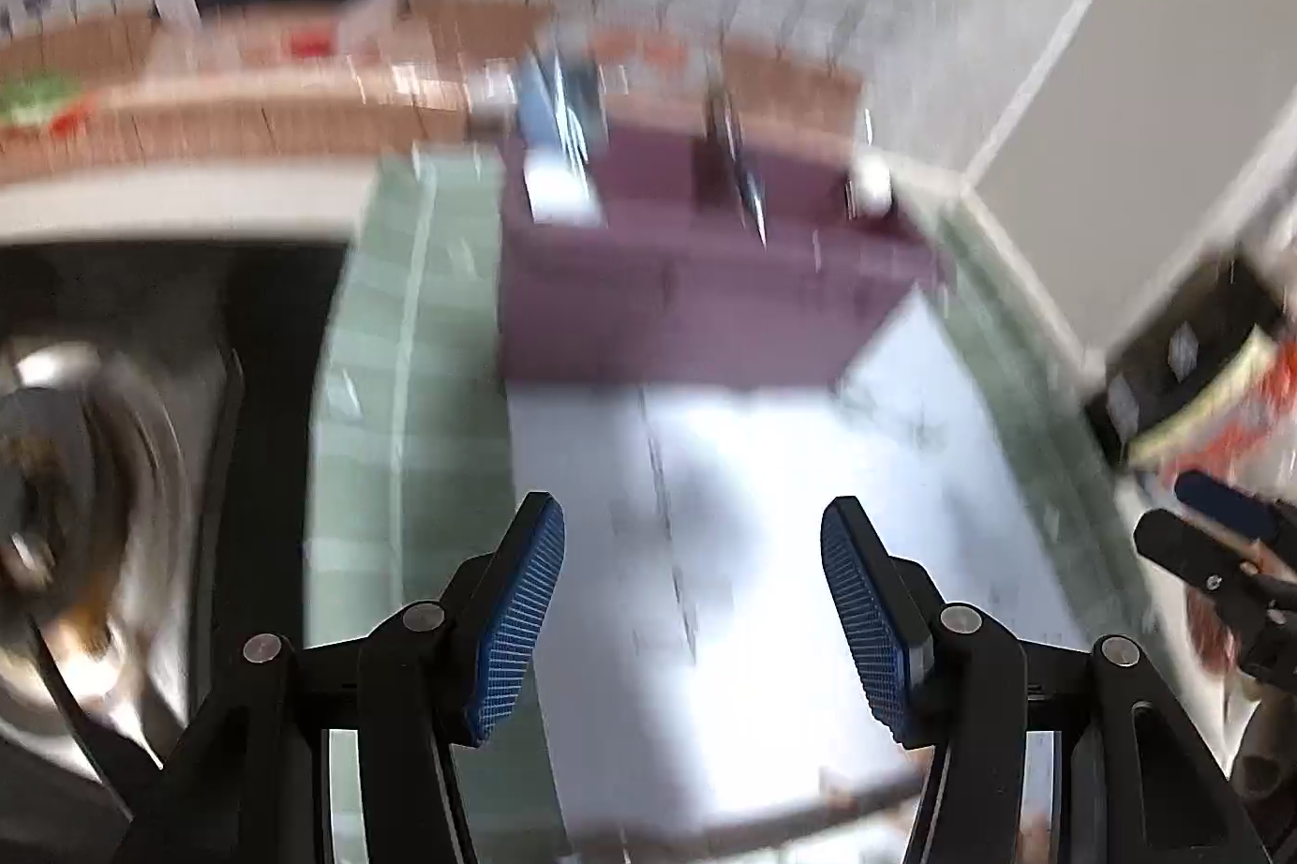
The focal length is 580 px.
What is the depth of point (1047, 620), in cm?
26.1
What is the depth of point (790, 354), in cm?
26.3
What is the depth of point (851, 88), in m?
0.36
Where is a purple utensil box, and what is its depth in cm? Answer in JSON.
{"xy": [668, 291], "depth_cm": 21.2}
